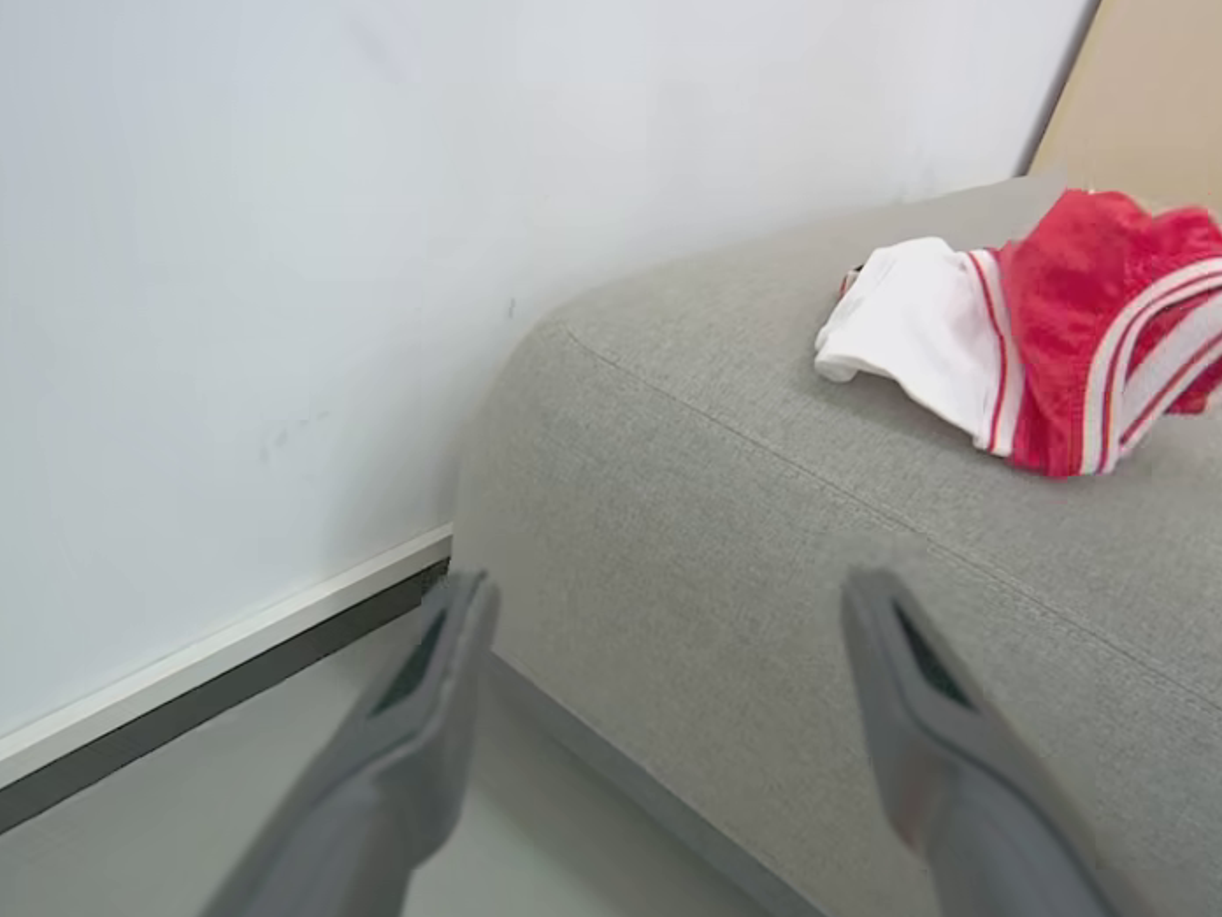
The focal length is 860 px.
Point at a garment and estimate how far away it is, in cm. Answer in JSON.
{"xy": [1087, 329], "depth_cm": 39.8}
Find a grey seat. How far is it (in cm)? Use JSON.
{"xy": [1203, 606], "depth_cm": 37.2}
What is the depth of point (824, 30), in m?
0.799
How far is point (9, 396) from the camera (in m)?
0.400
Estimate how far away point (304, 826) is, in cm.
7.2
